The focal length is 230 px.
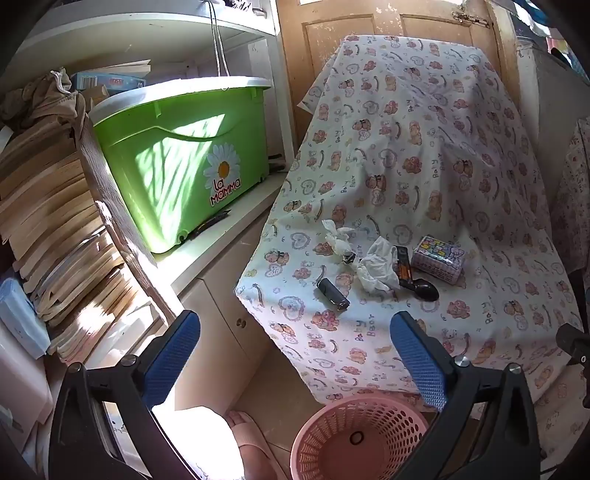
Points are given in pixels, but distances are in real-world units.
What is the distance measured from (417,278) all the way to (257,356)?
477mm

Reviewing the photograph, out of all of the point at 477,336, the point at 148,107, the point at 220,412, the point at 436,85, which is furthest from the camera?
the point at 220,412

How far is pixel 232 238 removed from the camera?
0.417 metres

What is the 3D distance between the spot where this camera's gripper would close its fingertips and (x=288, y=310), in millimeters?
145

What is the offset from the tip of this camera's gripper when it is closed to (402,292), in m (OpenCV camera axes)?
(0.135, 0.023, 0.124)

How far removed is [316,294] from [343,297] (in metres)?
0.036

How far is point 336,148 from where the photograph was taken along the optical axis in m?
0.415

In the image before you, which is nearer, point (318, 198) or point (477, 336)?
point (477, 336)

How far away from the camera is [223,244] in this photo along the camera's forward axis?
1.302 ft

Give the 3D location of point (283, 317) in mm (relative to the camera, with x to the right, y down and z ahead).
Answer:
(-12, 90, 278)

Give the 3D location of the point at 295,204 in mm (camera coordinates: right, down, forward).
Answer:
(4, -80, 426)

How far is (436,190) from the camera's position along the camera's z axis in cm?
29.8

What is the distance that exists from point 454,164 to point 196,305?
1.617 ft

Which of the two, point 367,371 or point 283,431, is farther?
point 283,431

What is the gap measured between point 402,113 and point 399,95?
0.043 meters

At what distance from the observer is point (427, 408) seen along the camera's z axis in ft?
1.046

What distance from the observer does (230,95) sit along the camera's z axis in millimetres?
368

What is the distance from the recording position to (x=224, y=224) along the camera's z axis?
1.386 feet

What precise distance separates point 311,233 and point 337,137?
21.3 cm

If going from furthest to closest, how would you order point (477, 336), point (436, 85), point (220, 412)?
1. point (220, 412)
2. point (436, 85)
3. point (477, 336)

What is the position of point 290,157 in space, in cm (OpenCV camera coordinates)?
(-0.8, -25.0, 59.9)

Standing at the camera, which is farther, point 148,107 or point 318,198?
point 318,198

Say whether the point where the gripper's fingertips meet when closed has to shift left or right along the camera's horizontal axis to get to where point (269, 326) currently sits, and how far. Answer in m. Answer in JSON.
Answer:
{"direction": "left", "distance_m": 0.034}

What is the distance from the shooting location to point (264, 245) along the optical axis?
36.4 cm

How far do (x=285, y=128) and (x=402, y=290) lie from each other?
0.502 m

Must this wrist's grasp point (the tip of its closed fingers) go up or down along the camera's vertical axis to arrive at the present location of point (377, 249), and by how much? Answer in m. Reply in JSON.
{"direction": "up", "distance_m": 0.031}

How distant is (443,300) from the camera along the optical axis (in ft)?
0.759
